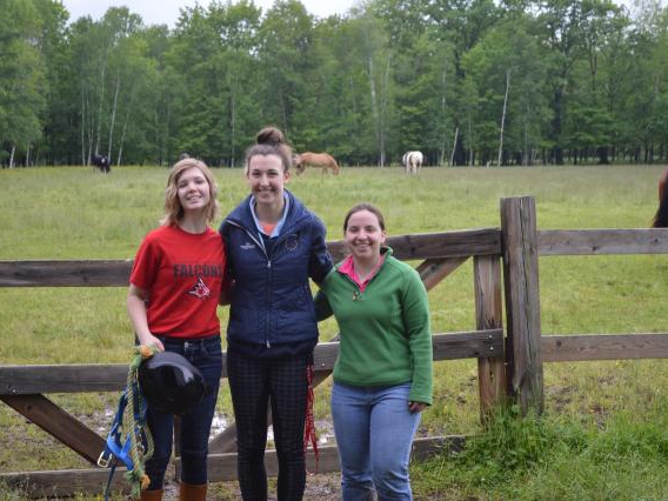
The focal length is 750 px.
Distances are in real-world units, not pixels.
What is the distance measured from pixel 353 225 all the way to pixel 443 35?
7861 cm

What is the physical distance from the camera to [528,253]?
471 centimetres

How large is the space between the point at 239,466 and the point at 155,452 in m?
0.41

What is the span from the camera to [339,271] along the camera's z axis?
3527 millimetres

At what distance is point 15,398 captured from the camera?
4262 mm

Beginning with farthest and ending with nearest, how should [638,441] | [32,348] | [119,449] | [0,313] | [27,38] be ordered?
[27,38]
[0,313]
[32,348]
[638,441]
[119,449]

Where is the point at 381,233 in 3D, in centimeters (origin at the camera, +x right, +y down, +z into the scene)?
(22, -8, 345)

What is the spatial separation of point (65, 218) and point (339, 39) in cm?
5839

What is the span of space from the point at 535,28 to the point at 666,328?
70.0 meters

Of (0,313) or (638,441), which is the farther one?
(0,313)

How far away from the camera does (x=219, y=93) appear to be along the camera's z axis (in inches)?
2867

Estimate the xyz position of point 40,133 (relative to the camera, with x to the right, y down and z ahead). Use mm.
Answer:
(-23139, -9227, 58782)

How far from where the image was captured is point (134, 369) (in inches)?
127

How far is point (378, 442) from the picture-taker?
130 inches

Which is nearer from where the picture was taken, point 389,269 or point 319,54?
point 389,269

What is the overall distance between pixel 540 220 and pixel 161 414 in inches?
598

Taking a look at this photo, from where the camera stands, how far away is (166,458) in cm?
350

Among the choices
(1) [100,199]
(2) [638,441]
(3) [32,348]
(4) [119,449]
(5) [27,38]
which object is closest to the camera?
(4) [119,449]

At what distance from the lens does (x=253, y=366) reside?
3.49 meters

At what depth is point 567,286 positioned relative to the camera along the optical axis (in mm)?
11047

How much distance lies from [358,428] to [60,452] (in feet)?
9.43

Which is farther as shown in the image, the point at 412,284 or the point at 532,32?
the point at 532,32

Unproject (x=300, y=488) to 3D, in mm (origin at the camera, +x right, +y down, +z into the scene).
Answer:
(-161, 1143, 3578)
